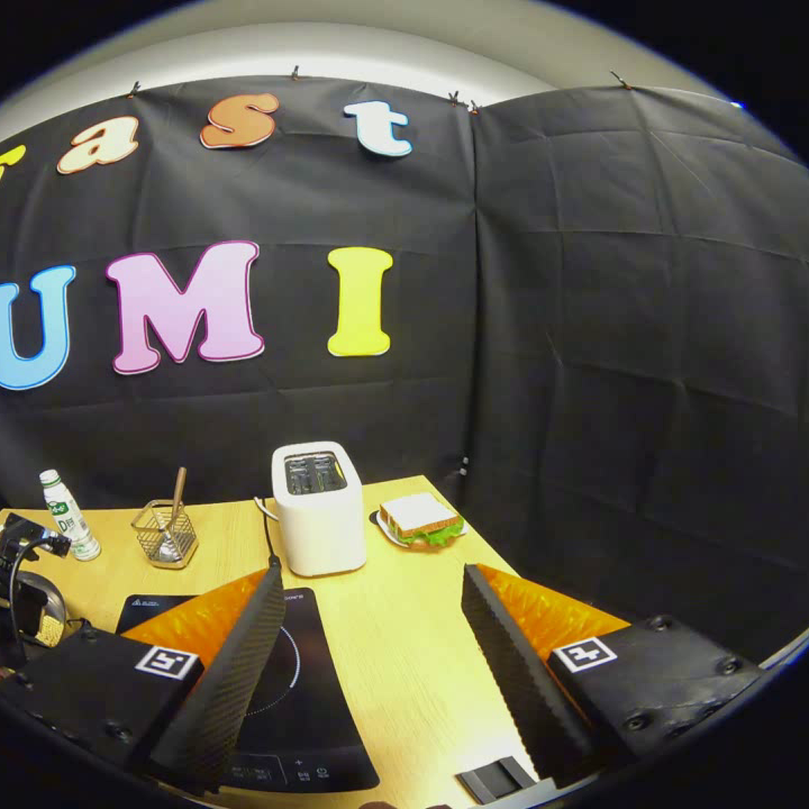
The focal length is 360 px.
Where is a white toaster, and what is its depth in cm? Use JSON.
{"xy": [314, 473], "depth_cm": 56.4}
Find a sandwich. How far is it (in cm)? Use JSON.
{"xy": [424, 524], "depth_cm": 55.9}
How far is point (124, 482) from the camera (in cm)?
78.4
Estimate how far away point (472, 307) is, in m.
1.065
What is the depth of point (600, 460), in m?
0.744
